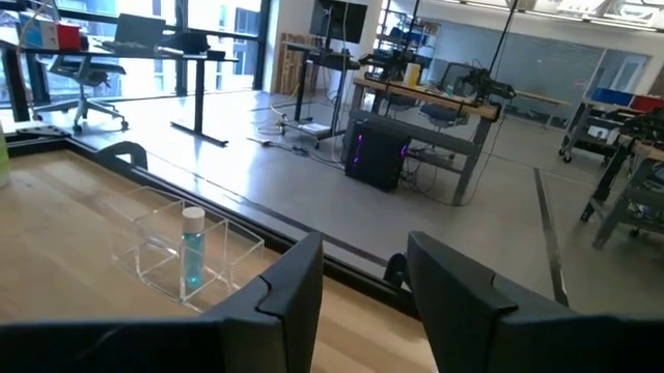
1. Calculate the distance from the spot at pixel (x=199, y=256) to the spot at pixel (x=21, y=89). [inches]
95.4 inches
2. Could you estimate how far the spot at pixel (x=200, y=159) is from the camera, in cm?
278.4 centimetres
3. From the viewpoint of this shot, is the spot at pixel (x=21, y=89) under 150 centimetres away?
no
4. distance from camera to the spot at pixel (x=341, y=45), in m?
3.425 metres
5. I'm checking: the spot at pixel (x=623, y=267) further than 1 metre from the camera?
yes
